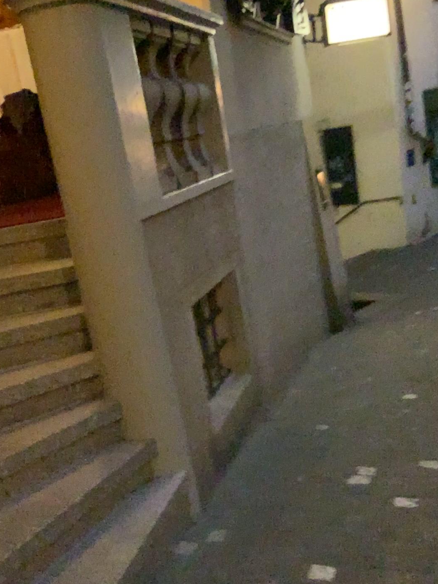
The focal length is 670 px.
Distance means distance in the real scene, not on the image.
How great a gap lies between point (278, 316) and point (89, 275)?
7.71 ft

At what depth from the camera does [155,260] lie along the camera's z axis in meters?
2.81

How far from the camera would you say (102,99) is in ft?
8.19

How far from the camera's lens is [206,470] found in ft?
10.1

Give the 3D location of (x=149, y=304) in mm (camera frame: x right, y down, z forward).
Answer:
(-282, 50, 2729)

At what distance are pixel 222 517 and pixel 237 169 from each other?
2.12 m

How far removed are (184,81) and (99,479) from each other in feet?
6.70

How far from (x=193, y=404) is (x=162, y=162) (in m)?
1.10

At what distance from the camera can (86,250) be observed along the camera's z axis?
8.76 ft

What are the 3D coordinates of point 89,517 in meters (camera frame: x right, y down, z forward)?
(-0.49, 0.86, 2.55)

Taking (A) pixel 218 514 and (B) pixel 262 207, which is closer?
(A) pixel 218 514

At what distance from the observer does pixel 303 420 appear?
416cm

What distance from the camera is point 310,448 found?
3.69 meters

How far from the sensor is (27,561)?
225 cm

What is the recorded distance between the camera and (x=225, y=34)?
405 centimetres

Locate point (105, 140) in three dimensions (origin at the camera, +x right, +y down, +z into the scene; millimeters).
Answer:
(-423, -564, 2519)

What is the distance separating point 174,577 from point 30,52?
2032mm

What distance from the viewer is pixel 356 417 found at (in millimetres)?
4102

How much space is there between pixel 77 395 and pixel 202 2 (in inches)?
96.9
